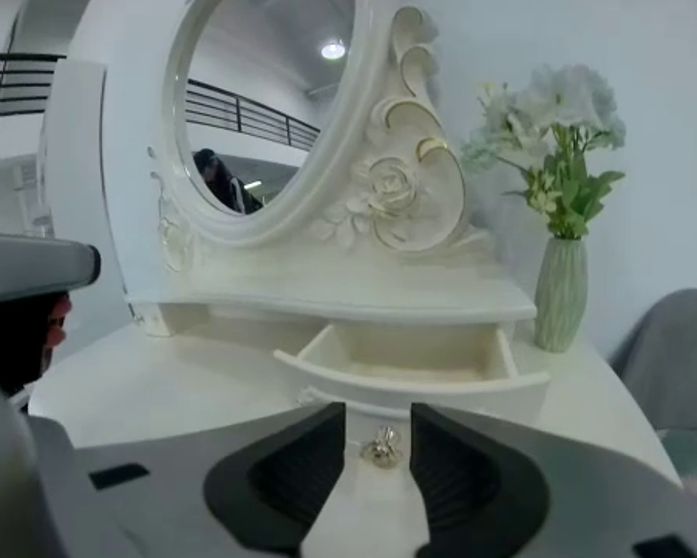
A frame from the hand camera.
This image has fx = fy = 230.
Input: Could you estimate how far point (x=249, y=388) is from the camera? Roughly is fine.
Output: 247 millimeters.
Input: Estimate the distance that separates point (x=557, y=291) and point (x=192, y=387). Roughly is fine.
Output: 436 millimeters.
Input: Camera-to-point (x=503, y=263) range? Roughly is fine.
Output: 241 millimeters.
